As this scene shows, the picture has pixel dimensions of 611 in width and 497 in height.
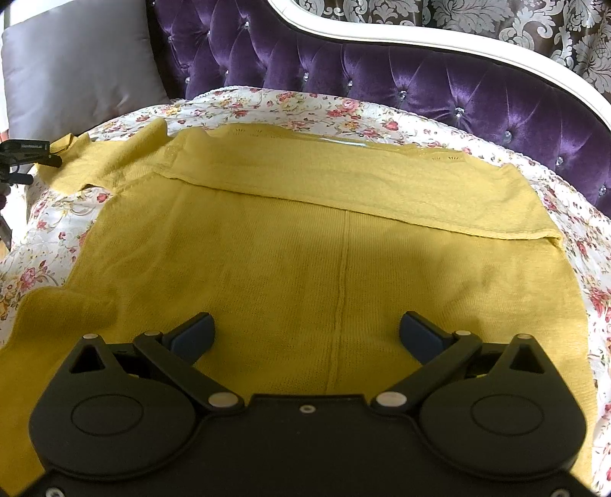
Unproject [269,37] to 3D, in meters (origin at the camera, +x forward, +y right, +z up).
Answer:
(0.447, -0.077, 0.417)

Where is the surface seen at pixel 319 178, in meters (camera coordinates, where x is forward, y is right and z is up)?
(0.233, 0.009, 0.058)

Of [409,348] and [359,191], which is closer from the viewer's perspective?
[409,348]

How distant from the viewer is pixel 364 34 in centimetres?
38.8

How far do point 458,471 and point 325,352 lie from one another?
9.4 cm

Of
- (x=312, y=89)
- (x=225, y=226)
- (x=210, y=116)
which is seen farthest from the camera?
(x=312, y=89)

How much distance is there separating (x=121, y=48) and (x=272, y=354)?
0.59 metres

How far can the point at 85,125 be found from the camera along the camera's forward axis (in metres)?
0.36

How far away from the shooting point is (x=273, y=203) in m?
0.21

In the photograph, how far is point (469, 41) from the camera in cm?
29.9

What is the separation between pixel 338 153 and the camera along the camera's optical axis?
0.871 ft

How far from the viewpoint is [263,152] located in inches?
10.44

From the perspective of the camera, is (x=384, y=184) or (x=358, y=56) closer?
(x=384, y=184)

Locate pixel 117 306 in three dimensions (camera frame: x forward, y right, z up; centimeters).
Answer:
(13.3, -10.8, -3.3)

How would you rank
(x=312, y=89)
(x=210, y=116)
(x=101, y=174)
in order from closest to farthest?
1. (x=101, y=174)
2. (x=210, y=116)
3. (x=312, y=89)

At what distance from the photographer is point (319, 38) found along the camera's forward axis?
16.72 inches

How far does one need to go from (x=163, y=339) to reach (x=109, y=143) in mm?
376

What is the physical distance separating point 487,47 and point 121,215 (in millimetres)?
518

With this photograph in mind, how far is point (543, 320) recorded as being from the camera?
0.13 meters

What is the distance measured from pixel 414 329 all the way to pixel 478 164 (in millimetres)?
272

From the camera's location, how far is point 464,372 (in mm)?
71

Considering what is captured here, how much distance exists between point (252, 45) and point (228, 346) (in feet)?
1.87

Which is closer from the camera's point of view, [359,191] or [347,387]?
[347,387]
